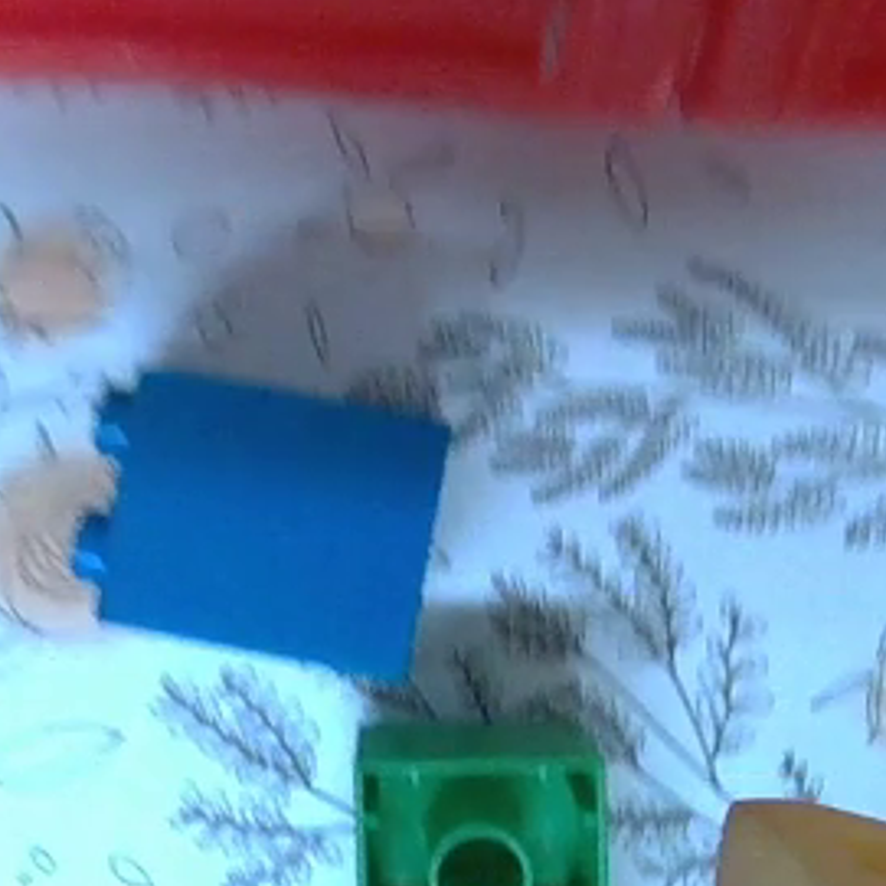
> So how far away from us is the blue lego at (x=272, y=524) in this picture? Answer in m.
Roughly 0.155 metres from the viewpoint.
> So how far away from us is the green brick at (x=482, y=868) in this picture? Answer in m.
Roughly 0.165 metres from the viewpoint.
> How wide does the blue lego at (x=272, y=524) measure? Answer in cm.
The blue lego at (x=272, y=524): about 3.8 centimetres.
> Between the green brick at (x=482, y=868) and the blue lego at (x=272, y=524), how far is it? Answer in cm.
Around 5.4 centimetres, point to point.
